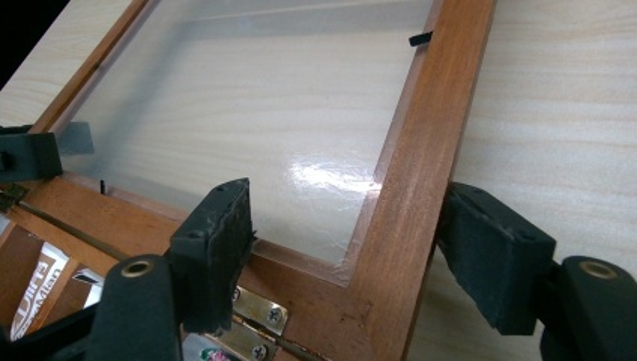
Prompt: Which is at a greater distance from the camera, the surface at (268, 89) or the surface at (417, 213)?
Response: The surface at (268, 89)

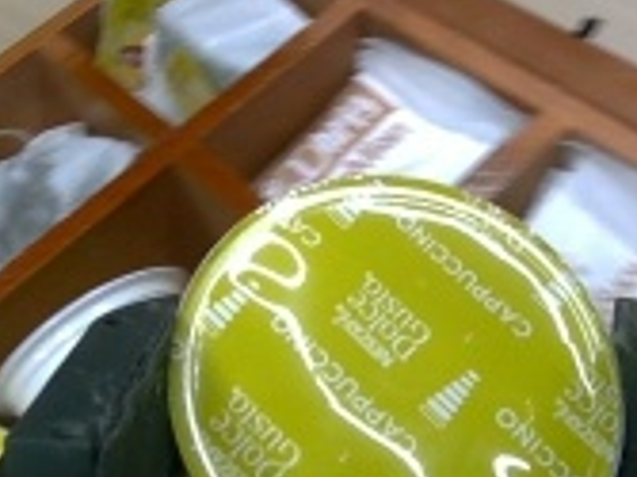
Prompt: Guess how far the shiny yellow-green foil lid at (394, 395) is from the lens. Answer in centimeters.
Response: 8.3 centimetres

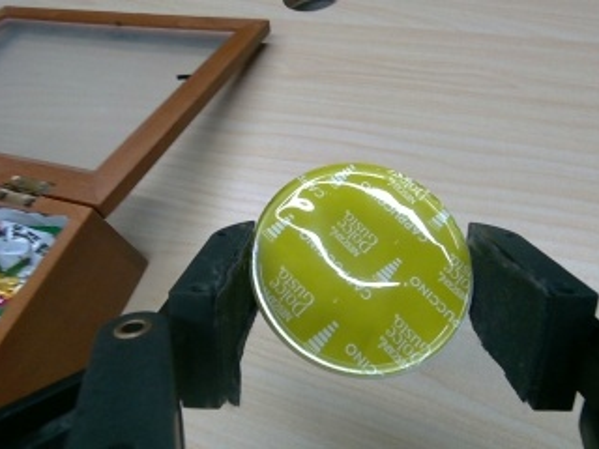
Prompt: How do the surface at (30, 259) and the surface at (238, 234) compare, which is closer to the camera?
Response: The surface at (238, 234)

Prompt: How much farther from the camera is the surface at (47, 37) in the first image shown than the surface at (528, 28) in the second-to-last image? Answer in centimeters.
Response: 21.1 centimetres

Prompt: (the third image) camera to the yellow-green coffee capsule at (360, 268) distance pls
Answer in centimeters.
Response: 8.4 centimetres

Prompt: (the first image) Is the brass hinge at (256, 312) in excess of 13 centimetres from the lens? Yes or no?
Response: No

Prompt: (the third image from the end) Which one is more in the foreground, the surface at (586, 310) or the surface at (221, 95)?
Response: The surface at (586, 310)

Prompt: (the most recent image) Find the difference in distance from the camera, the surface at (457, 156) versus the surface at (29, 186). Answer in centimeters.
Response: 2.9 centimetres

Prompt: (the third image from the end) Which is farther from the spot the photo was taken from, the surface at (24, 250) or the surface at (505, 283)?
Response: The surface at (24, 250)

